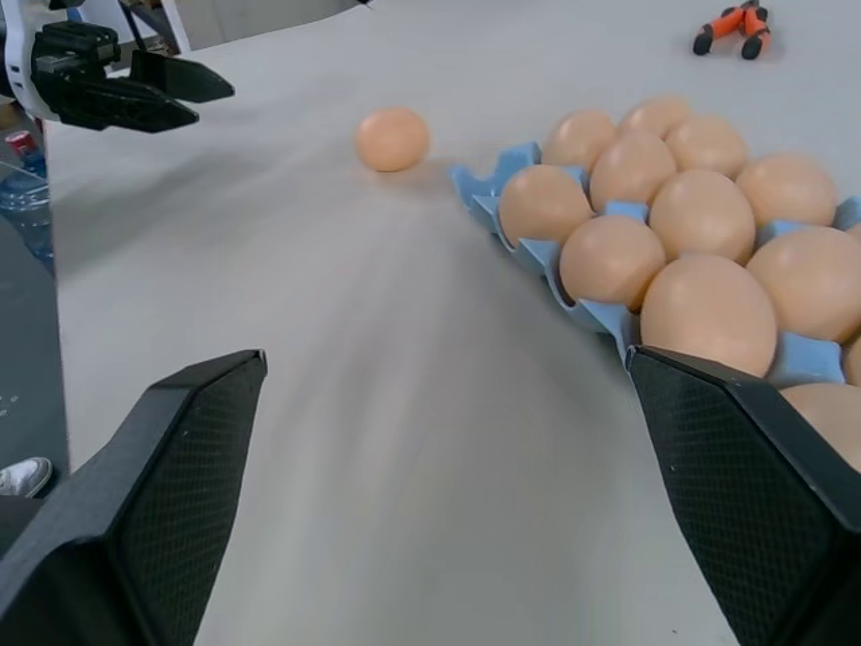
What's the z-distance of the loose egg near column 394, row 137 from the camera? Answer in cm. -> 33.5 cm
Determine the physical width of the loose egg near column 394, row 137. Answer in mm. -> 48 mm
